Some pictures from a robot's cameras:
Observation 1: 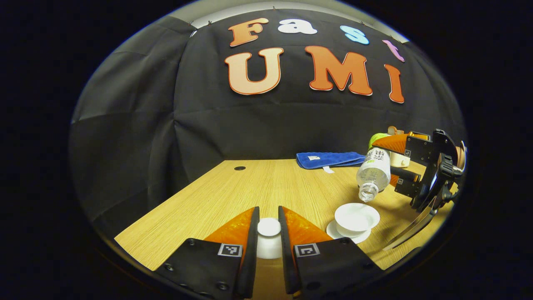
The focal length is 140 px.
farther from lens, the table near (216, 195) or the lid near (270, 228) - the table
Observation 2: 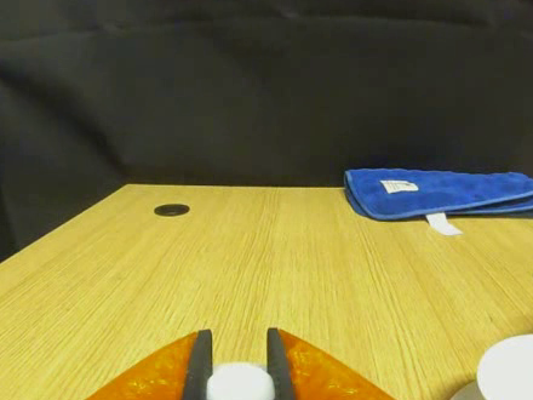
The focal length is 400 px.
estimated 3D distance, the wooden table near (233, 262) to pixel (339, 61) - 42 centimetres
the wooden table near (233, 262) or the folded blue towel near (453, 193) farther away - the folded blue towel
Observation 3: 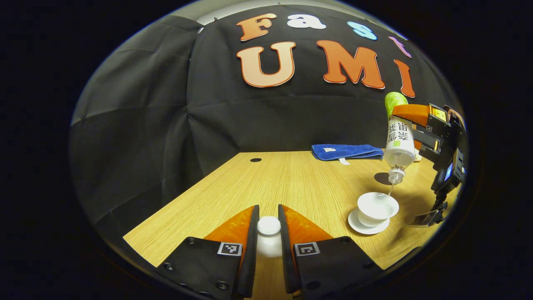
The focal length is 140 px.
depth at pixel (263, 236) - 10 centimetres
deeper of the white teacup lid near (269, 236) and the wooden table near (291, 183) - the wooden table
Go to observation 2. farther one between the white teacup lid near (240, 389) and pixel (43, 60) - pixel (43, 60)
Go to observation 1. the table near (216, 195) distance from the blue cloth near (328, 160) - 55 centimetres
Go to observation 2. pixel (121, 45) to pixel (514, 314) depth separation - 31 centimetres
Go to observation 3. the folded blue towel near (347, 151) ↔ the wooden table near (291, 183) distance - 40 centimetres
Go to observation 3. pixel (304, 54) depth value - 51 centimetres
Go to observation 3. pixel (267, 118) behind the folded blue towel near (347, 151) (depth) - 11 centimetres
